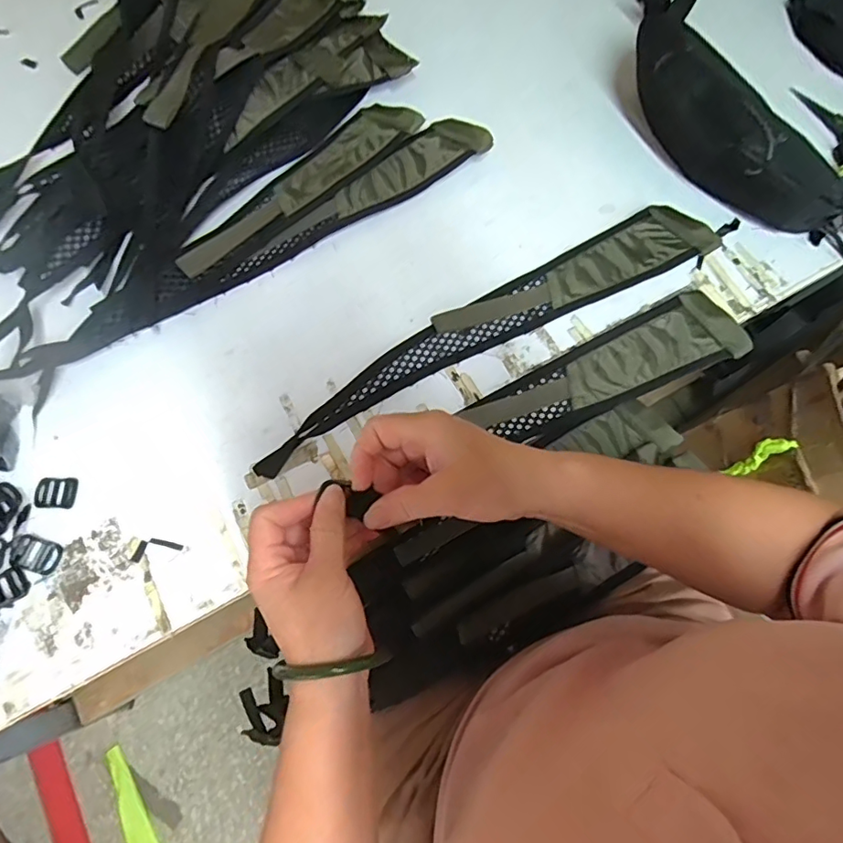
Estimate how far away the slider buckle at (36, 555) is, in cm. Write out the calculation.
Edges: (10, 545), (60, 561)
Actual size ≈ 4.4 cm
Size in the image = √((60 - 10)² + (561 - 545)²) = 52 px
Focal length ≈ 530 px
Distance = focal length · actual size / size in the image = 530 · 4.4 / 52 = 44.8 cm
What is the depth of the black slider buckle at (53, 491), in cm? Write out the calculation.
Edges: (34, 493), (77, 493)
Actual size ≈ 3.8 cm
Size in the image = 77 - 34 = 43 px
Distance = focal length · actual size / size in the image = 530 · 3.8 / 43 = 46.8 cm
